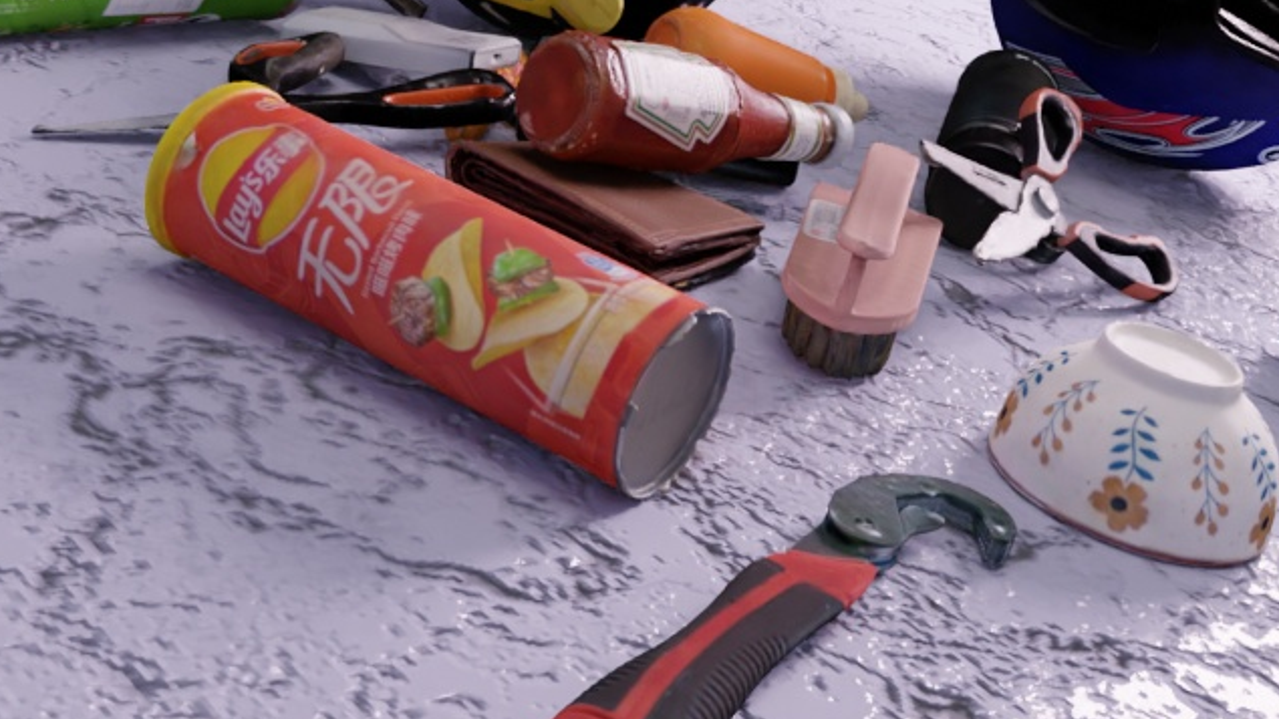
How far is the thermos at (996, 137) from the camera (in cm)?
107.1
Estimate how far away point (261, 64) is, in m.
0.84
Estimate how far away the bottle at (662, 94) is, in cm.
88.8
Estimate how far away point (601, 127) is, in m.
0.93
